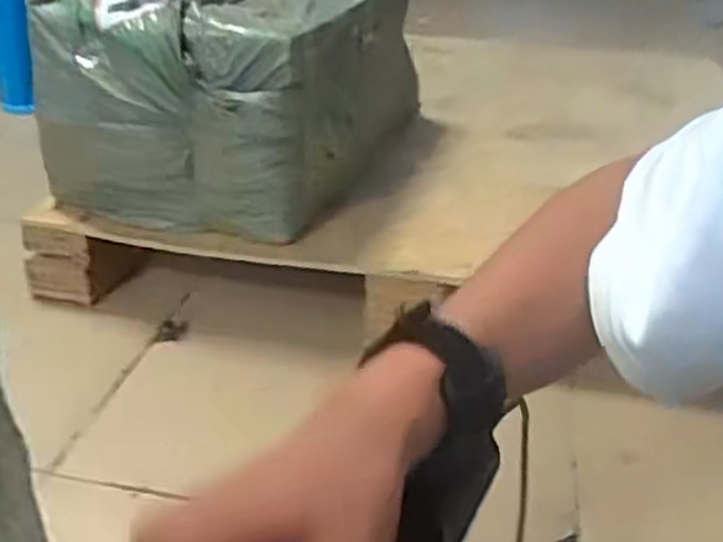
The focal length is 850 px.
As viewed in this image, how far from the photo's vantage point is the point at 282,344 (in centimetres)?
106.1

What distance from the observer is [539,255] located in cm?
38.8

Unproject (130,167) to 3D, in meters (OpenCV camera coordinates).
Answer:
(-0.271, -0.122, 0.999)

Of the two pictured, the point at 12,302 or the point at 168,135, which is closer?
the point at 168,135

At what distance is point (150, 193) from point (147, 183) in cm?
1.3

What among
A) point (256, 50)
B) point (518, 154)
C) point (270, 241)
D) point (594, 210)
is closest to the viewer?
point (594, 210)

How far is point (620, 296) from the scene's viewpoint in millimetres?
344

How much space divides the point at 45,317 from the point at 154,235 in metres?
0.201

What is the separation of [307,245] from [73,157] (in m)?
0.297

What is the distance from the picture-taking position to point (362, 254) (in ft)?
3.320

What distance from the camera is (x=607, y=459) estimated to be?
855 mm

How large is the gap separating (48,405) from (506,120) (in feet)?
2.822

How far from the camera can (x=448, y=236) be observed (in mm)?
1103

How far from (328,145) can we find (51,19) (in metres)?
0.357

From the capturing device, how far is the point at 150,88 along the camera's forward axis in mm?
962

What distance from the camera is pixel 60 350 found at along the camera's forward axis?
1114mm

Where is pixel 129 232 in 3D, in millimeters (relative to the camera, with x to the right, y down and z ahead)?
(-284, -48, 1042)

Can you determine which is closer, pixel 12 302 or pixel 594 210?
pixel 594 210

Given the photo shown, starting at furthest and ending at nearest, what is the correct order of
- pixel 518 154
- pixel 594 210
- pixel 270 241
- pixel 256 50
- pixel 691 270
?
pixel 518 154
pixel 270 241
pixel 256 50
pixel 594 210
pixel 691 270

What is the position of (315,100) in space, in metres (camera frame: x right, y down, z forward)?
(-0.056, -0.206, 1.026)

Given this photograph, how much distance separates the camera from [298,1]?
105.1 centimetres

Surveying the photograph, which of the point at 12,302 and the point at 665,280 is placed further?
the point at 12,302

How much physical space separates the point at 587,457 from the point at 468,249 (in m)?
0.348
